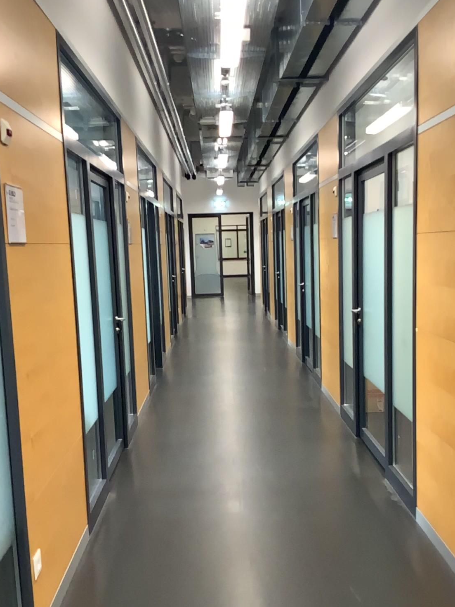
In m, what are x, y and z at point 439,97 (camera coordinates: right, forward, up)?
(0.96, 2.96, 0.93)

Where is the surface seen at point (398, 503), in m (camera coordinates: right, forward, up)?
(1.00, 3.76, -1.16)

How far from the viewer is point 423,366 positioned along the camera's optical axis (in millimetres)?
3290

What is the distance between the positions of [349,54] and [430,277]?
234 centimetres

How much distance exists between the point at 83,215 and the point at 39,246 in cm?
111

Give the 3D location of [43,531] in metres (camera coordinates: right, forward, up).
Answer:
(-0.75, 2.69, -0.93)

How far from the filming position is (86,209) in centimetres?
391

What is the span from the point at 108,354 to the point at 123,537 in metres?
1.25

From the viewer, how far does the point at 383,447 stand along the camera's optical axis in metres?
4.60

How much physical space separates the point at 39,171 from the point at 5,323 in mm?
812

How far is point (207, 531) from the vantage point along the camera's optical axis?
11.6ft

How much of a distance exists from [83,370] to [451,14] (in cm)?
244

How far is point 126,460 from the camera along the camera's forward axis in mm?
4802

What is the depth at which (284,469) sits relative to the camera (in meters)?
4.44

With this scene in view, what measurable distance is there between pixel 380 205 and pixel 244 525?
239 cm

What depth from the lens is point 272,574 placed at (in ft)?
9.93

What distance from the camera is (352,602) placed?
2.75 meters

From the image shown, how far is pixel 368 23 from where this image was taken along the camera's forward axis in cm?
428
